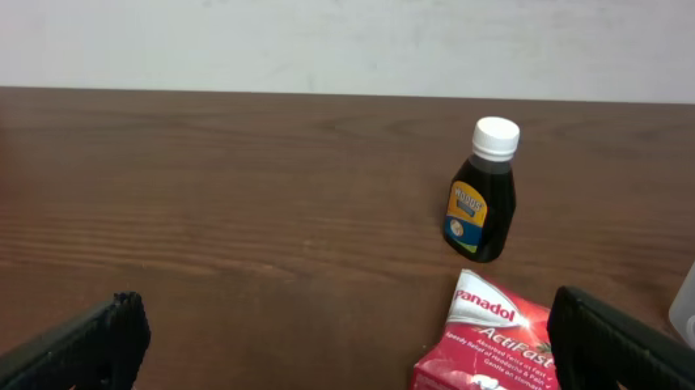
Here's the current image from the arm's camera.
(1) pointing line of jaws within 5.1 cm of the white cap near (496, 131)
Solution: no
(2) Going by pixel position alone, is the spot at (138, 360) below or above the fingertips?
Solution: below
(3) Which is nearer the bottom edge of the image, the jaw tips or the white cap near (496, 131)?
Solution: the jaw tips
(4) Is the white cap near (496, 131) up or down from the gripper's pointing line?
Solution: down
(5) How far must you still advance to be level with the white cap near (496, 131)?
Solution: ~19.6 cm
